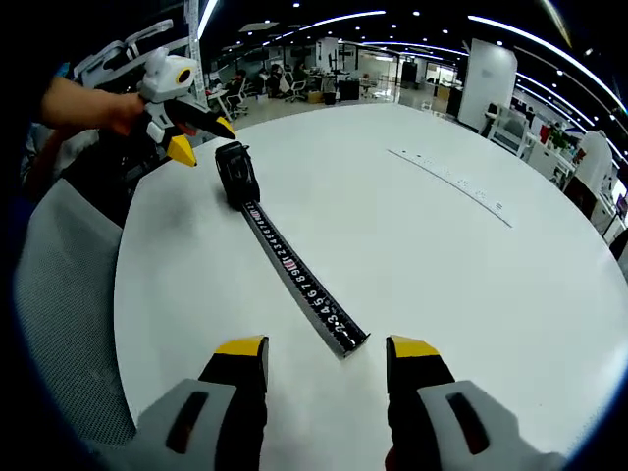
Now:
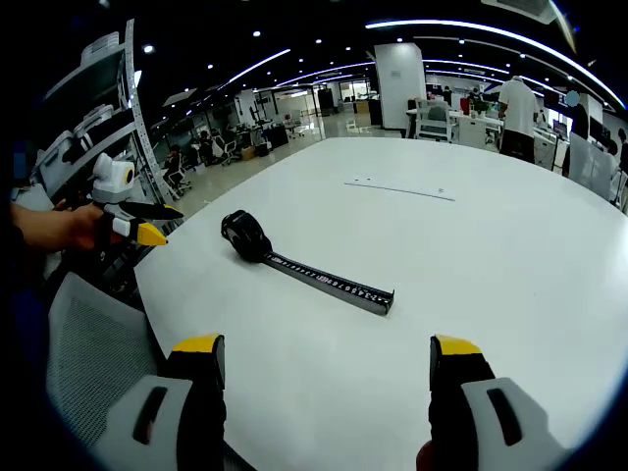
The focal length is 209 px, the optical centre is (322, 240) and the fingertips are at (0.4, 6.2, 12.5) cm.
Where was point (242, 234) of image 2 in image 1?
[226, 169]
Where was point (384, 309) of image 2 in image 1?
[343, 351]
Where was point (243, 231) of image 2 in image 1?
[227, 166]
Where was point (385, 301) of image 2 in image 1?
[351, 341]
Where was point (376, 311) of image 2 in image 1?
[334, 349]
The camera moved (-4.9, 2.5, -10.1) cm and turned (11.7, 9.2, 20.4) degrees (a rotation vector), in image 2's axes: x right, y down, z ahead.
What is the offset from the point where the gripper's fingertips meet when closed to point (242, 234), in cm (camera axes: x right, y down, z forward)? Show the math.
Same point in image 1: (226, 169)
Lens distortion: too large to triangulate
Depth by eye ≈ 34.0 cm
Right of the camera ≈ -13.7 cm
Down from the camera ≈ -1.1 cm
Offset = (right, down, depth) - fingertips = (-13.7, -1.1, 34.0) - (0.4, 6.2, 12.5) = (-14.1, -7.3, 21.5) cm
Would closing now pinch that exact spot? no
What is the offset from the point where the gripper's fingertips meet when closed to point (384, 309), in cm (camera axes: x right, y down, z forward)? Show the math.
Same point in image 1: (343, 351)
Lens distortion: small
Corrected for the turn = (343, 351) rotated by (-11.7, -9.2, -20.4) degrees = (360, 399)
Disparity in y = 399 - 309 = 90 px
Pixels from centre = 399 - 240 = 159 px
Depth = (focal length * move down - pixels from centre * move ahead) / disparity = (209 * 2.5 - 159 * (-10.1)) / 90 = (522.5 - (-1605.9)) / 90 = 2128.4 / 90 = 23.6 cm
Right of the camera ≈ 7.5 cm
Down from the camera ≈ 8.4 cm
Offset = (right, down, depth) - fingertips = (7.5, 8.4, 23.6) - (0.4, 6.2, 12.5) = (7.1, 2.2, 11.1) cm
Would closing now pinch that exact spot? no
